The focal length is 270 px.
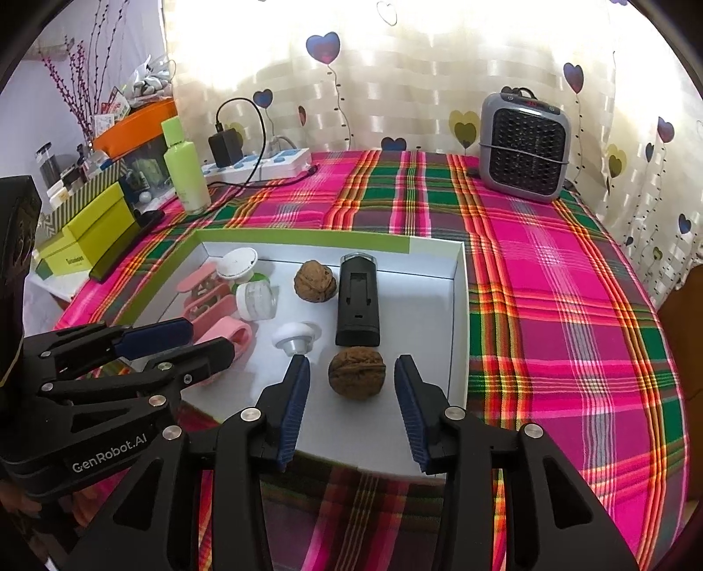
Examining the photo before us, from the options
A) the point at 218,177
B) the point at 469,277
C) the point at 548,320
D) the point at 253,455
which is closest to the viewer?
the point at 253,455

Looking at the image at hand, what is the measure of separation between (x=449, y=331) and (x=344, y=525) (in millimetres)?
129

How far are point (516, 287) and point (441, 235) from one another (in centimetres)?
8.3

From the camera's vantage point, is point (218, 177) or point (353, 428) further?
point (218, 177)

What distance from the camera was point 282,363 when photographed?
162mm

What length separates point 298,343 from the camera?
0.497ft

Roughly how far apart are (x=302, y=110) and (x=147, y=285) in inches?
17.07

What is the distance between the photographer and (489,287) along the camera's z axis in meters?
0.18

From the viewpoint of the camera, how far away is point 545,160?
0.23 m

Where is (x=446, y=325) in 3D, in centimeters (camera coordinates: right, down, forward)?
(6.3, 2.0, 16.6)

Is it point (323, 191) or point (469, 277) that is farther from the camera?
point (323, 191)

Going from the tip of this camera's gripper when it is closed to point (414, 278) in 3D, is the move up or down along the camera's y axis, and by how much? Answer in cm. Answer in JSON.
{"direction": "up", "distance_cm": 4.9}

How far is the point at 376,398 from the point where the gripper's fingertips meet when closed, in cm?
2.7

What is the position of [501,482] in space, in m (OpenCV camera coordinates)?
(0.077, 0.095, 0.096)

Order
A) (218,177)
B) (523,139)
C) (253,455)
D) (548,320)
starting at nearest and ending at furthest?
1. (253,455)
2. (548,320)
3. (523,139)
4. (218,177)

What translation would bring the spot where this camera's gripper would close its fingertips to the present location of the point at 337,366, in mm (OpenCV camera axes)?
(-7, -1, 4)

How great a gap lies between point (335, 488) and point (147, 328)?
0.14 m

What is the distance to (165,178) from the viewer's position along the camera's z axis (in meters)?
0.47

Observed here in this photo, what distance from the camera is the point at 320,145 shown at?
0.47 meters

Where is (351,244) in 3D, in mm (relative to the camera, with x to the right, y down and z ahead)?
(2, -37, 195)

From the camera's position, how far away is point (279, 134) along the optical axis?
1.593 feet

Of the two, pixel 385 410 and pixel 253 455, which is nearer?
pixel 253 455

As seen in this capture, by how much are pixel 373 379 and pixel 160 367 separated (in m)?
0.10

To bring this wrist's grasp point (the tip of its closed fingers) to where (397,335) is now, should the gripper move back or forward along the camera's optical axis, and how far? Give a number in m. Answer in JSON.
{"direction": "forward", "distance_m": 0.037}

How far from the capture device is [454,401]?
0.12 metres

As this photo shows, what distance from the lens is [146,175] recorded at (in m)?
0.43

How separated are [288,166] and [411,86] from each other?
0.851ft
